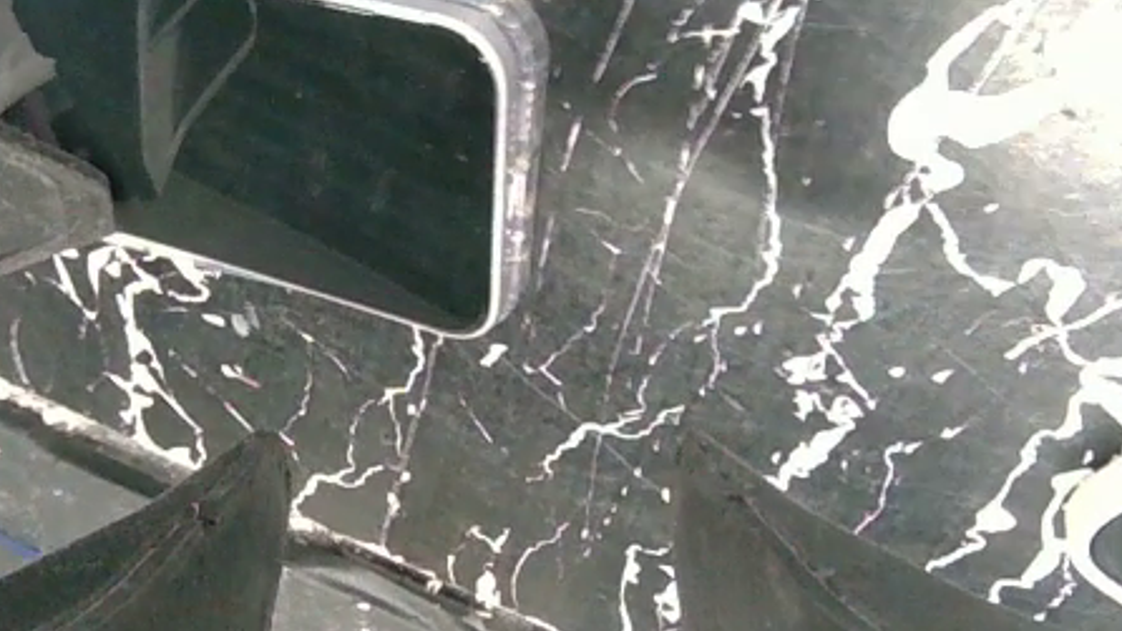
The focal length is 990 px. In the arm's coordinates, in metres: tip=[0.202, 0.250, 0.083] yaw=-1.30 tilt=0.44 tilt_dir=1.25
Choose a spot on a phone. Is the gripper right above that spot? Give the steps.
Phone: pixel (303, 119)
Spot straight below the gripper: (604, 235)
Offset right in the image: about -0.059 m
Offset up in the image: about 0.023 m
Image right, in the arm's axes = (cos(yaw), sin(yaw)) = (cos(-1.30), sin(-1.30)) = (0.267, -0.964)
Image up, in the arm's axes = (-sin(yaw), cos(yaw)) = (0.964, 0.267)
Move = offset right * image right + offset up * image up = -0.059 * (0.267, -0.964) + 0.023 * (0.964, 0.267) = (0.006, 0.063) m
New position = tip + move = (0.202, 0.250) + (0.006, 0.063) = (0.208, 0.313) m
Length of the move = sqrt(0.006^2 + 0.063^2) = 0.063 m
Lined up (within 0.02 m)? 0.063 >= 0.02, so no
